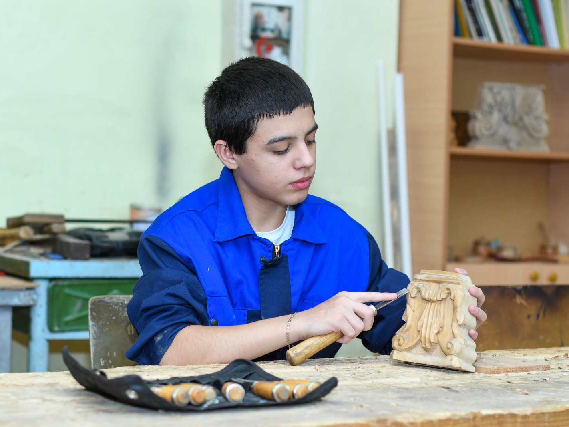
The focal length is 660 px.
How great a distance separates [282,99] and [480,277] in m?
2.02

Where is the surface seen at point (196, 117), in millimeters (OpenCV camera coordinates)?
(-430, -464, 3216)

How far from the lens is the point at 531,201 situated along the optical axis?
12.7 feet

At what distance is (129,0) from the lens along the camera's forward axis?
312 centimetres

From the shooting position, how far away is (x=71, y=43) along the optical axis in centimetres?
304

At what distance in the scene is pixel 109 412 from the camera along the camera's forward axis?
87cm

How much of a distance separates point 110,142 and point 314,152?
1764 mm

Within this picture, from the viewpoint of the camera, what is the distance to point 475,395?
104 cm

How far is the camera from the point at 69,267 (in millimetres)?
2276

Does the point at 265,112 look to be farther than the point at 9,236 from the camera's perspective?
No

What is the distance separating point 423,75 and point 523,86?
2.08 feet

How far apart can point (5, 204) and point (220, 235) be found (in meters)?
1.82

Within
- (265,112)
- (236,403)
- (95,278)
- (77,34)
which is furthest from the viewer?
(77,34)

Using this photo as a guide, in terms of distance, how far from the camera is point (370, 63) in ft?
10.6

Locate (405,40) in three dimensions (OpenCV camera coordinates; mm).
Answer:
(594, -849, 3266)

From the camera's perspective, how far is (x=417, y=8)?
3212 mm

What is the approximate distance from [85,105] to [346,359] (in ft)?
7.10

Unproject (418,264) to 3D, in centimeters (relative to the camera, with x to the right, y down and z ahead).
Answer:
(64, 24, 319)

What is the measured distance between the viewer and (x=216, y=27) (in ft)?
10.7

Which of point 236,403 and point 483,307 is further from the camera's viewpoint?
point 483,307

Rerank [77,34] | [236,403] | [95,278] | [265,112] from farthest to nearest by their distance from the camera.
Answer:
1. [77,34]
2. [95,278]
3. [265,112]
4. [236,403]

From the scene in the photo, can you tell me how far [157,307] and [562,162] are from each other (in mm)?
3087
